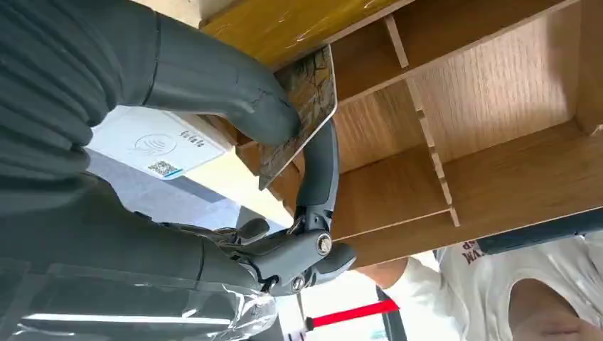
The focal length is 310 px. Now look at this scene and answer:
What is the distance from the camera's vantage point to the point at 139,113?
21.9cm

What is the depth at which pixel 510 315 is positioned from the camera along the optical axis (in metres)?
0.67

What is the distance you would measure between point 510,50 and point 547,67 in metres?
0.03

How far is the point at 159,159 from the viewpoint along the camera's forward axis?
10.62 inches

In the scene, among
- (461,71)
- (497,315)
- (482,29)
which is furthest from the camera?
(497,315)

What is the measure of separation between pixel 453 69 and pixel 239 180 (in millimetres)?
246

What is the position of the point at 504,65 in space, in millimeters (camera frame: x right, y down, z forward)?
(131, -69, 197)

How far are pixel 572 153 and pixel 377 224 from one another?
0.14 meters

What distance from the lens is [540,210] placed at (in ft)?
0.69

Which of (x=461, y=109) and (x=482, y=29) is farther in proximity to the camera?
(x=461, y=109)

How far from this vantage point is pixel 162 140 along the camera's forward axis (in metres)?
0.25

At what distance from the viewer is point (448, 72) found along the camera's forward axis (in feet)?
0.66

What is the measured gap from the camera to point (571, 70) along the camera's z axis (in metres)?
0.20

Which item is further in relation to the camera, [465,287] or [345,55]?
[465,287]

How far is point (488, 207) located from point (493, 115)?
67 millimetres

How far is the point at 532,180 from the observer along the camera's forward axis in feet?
0.72

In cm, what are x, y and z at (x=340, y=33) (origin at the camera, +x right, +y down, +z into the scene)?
(1.8, -6.4, 14.1)
